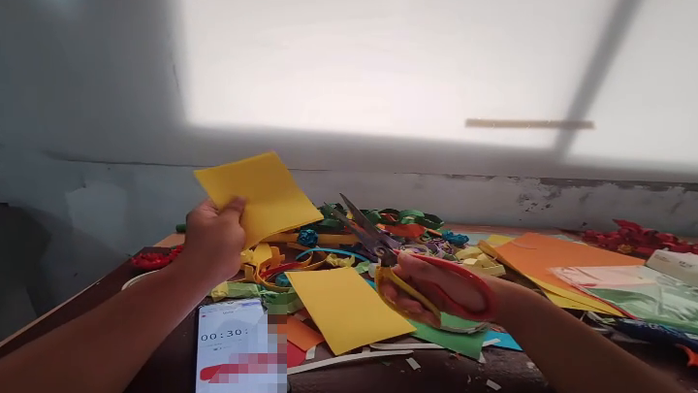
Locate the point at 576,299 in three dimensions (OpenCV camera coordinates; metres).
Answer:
(0.311, 0.187, 0.415)

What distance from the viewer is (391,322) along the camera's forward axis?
1.069 ft

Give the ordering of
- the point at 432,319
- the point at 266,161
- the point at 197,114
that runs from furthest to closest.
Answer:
the point at 197,114 → the point at 266,161 → the point at 432,319

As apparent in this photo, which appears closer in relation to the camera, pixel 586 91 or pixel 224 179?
pixel 224 179

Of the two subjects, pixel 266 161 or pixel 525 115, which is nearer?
pixel 266 161

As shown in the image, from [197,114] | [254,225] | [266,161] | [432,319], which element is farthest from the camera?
[197,114]

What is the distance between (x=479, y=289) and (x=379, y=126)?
1.894ft

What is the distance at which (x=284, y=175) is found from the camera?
0.377m

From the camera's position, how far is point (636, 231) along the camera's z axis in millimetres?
698

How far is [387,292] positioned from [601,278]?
413 millimetres

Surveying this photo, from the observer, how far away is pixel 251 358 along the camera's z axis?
0.263 metres

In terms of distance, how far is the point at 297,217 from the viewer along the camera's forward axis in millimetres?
334

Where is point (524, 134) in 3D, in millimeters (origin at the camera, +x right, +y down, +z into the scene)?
(416, -191, 762)

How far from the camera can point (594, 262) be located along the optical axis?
56.5cm

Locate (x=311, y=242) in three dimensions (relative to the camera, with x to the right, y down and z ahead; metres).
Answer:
(-0.066, 0.106, 0.521)

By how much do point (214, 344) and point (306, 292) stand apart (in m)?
0.116

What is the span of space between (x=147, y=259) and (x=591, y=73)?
3.220 feet

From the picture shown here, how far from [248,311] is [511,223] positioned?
80.4 cm

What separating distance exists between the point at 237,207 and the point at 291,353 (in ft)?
0.697

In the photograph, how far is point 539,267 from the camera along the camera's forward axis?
511mm

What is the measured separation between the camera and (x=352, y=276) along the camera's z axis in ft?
1.288

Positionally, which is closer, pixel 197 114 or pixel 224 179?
pixel 224 179

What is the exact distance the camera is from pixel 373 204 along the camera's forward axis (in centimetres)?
86.1
